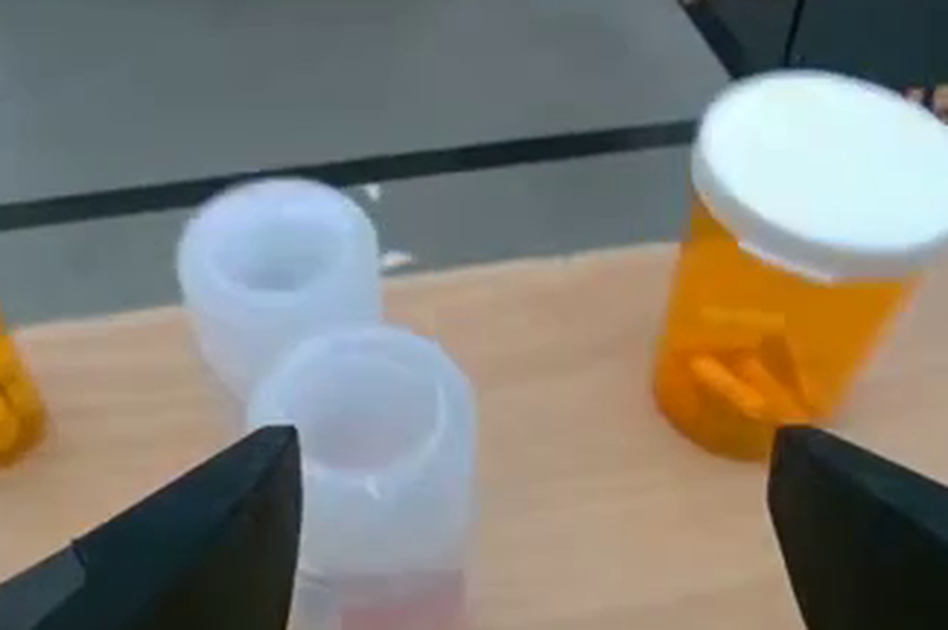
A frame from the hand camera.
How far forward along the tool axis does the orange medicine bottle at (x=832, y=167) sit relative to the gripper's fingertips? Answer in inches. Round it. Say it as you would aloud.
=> Two inches.
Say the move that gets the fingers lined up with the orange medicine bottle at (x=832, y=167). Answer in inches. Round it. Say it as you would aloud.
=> Two inches to the right; one inch up.
